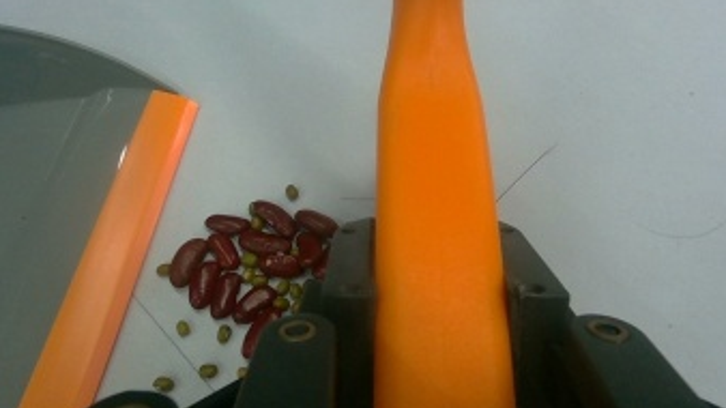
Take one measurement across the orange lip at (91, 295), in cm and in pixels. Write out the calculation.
Real size ≈ 1.8 cm
Opposite edges: (70, 286), (125, 309)
Size in the image = sqrt((125 - 70)^2 + (309 - 286)^2) = 60 px
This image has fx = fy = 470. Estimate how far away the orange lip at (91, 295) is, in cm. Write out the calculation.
Distance from the camera = focal length * real size / size in the image = 470 * 1.8 / 60 = 14.1 cm
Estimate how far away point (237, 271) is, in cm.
14.8
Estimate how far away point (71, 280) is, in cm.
14.9
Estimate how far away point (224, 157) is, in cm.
16.8
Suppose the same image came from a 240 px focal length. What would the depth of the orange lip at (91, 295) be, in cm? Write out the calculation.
Distance from the camera = focal length * real size / size in the image = 240 * 1.8 / 60 = 7.2 cm
